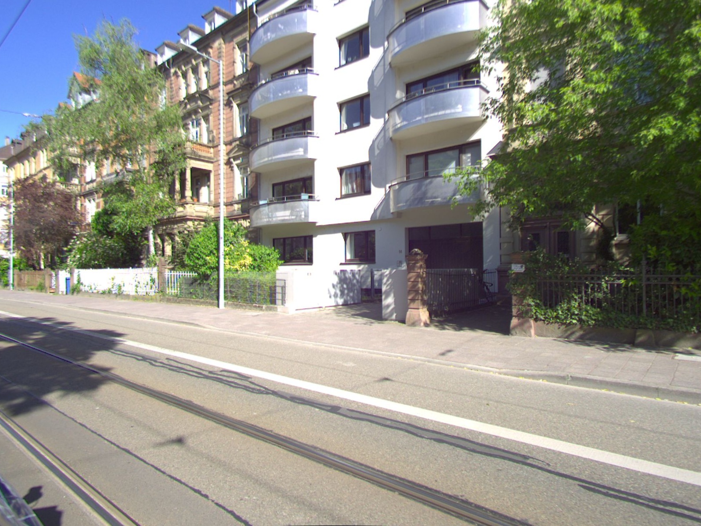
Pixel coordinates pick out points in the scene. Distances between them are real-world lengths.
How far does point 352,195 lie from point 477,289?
25.1 feet

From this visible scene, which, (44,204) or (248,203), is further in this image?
(44,204)

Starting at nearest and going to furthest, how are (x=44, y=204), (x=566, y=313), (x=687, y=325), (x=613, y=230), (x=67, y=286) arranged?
(x=687, y=325), (x=566, y=313), (x=613, y=230), (x=67, y=286), (x=44, y=204)

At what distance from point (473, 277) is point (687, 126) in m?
7.98

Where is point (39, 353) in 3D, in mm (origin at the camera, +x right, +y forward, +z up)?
(-5835, 8036, -1636)

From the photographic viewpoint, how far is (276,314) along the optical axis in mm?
13600

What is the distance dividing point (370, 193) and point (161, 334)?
1061cm

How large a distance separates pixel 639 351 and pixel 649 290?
3.71 feet

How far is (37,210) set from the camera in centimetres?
3365

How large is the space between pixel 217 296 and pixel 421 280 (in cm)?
883

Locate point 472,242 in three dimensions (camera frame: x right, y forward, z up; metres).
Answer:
(4.44, 16.06, 0.74)

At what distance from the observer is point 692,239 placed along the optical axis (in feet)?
24.4

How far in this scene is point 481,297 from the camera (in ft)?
45.6

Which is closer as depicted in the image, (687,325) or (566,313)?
(687,325)

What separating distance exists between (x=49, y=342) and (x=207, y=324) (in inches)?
147

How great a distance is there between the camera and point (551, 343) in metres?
8.17

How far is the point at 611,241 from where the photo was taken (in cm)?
1138

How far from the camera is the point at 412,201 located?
1593cm

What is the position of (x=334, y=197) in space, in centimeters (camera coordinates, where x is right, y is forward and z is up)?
(-72, 1965, 287)

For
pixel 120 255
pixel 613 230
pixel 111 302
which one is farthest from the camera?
pixel 120 255

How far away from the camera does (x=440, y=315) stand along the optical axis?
38.6 feet

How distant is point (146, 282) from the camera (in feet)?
64.7

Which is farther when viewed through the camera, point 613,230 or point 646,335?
point 613,230
